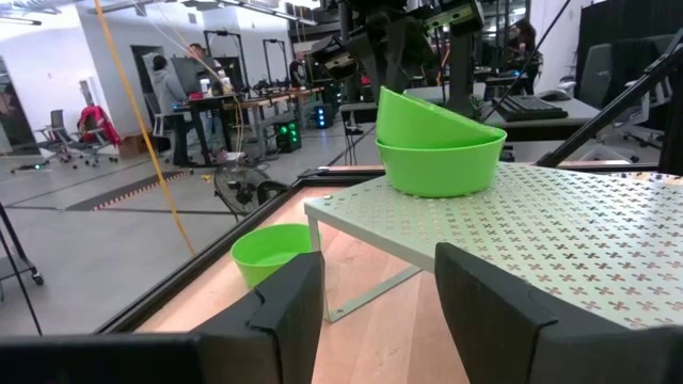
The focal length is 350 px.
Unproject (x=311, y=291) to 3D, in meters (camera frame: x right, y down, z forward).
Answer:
(-0.008, 0.023, 0.083)

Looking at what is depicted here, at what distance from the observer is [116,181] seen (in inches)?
171.93

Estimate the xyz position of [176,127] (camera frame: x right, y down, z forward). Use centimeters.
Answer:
(-212.6, -86.4, 435.8)

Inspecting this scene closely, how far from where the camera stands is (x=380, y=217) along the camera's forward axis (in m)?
0.272

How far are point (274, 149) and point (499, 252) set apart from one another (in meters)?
4.792

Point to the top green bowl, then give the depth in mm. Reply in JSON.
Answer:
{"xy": [437, 115], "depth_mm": 289}

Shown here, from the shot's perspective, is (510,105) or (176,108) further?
(176,108)

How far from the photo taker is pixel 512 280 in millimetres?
77

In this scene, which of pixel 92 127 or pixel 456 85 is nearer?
pixel 456 85

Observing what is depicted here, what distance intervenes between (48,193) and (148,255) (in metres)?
2.936

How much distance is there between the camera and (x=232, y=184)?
2.519m

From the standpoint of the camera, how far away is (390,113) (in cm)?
31.3

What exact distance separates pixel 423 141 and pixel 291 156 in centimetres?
429.3

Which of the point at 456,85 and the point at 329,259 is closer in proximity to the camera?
the point at 329,259

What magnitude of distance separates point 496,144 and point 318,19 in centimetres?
564.0

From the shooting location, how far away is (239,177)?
2.626 m

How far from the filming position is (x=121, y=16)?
15.136ft

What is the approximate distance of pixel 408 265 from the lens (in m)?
0.445
